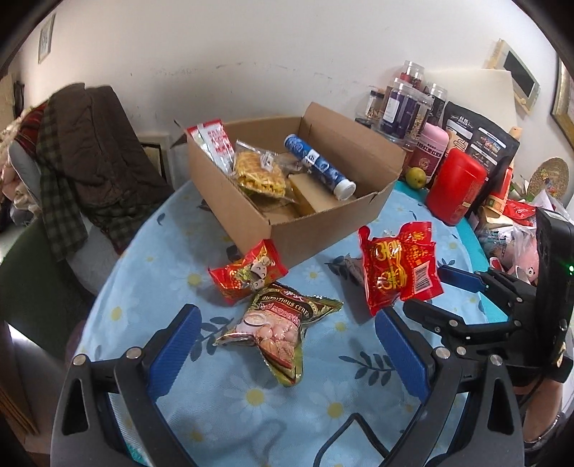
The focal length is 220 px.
What is the Euclidean distance between the surface at (x=180, y=296) and the surface at (x=453, y=247)?
43.7 cm
What is the Euclidean distance between the surface at (x=198, y=250) and the surface at (x=335, y=430)?
23.7 cm
What is the Euclidean distance between the surface at (x=438, y=200) and the surface at (x=342, y=366)?
39.4 cm
